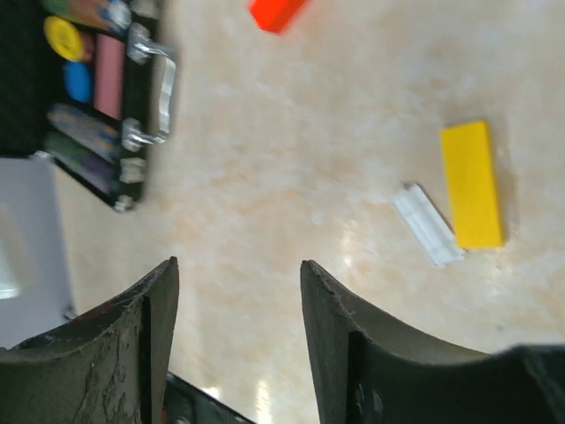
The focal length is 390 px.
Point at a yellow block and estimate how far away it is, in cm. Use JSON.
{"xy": [466, 148], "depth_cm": 22.7}
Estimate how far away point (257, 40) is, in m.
0.328
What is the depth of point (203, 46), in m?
0.372
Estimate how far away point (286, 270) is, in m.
0.356
